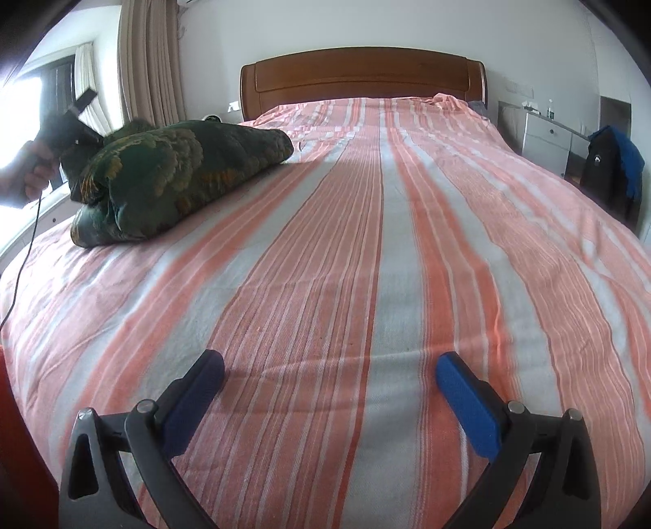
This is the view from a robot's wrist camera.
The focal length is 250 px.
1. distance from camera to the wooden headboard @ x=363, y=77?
120.6 centimeters
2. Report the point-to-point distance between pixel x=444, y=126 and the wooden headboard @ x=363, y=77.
66.4 centimeters
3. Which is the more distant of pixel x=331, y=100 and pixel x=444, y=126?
Pixel x=331, y=100
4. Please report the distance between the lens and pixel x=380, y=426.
8.6 centimeters
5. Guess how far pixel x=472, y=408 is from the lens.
7.0 centimeters
